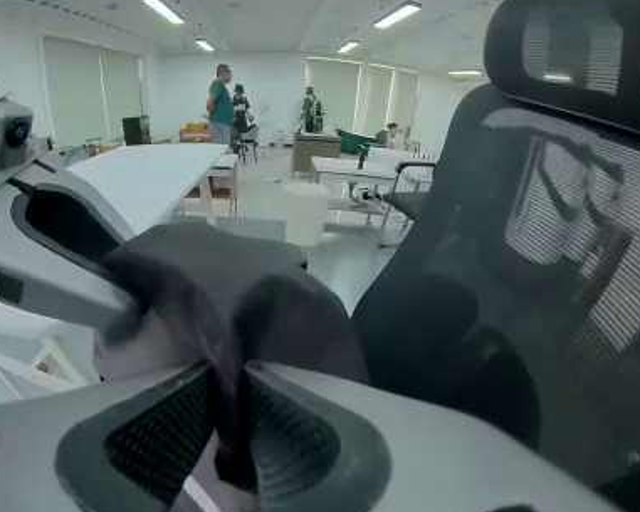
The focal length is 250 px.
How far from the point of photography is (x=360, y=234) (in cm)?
212.9

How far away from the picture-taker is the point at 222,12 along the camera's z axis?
278.6 cm

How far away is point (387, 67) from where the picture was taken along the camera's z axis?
521.0 cm

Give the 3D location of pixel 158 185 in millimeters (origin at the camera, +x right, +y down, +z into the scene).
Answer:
(-384, -173, 512)

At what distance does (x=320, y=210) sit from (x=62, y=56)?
14.219 feet

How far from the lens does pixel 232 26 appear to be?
3.36 metres

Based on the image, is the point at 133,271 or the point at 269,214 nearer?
the point at 133,271

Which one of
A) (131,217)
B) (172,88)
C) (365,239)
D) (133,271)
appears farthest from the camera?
(172,88)

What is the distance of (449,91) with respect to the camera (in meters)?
5.51

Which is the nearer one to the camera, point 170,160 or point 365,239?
point 170,160

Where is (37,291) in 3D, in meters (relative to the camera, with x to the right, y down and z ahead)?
(-0.115, 0.019, 0.063)

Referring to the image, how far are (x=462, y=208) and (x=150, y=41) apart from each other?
6580 millimetres

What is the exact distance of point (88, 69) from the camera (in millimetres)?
2309

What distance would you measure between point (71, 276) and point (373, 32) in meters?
5.53

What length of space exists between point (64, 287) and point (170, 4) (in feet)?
14.83

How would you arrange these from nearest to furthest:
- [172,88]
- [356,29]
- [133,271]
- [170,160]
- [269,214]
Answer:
1. [133,271]
2. [170,160]
3. [269,214]
4. [356,29]
5. [172,88]

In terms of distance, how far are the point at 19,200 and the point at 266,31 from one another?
560.5 cm

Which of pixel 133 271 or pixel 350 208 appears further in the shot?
pixel 350 208

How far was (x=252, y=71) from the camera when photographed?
4644mm

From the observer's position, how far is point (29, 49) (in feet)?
3.69

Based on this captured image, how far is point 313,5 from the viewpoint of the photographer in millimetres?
2817

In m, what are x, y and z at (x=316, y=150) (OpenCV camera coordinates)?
(0.006, -1.700, 3.971)

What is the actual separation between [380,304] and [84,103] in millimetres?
5003
